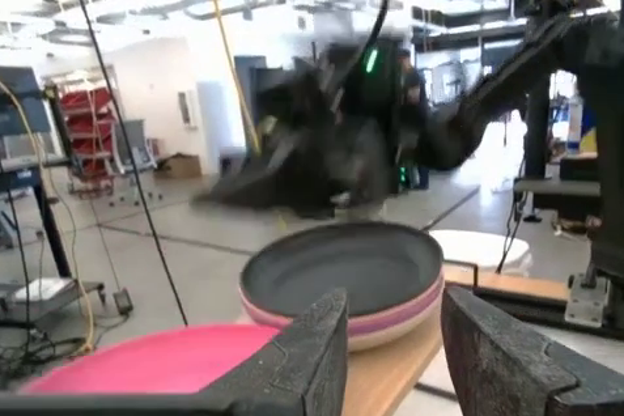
Question: Would turning the camera left swing it away from or toward the hot pink plate at (170, 361)?
Answer: toward

Question: Which side should I shove the hot pink plate at (170, 361) from, right or left, so it slides out of the frame across the closer side edge?
Answer: right

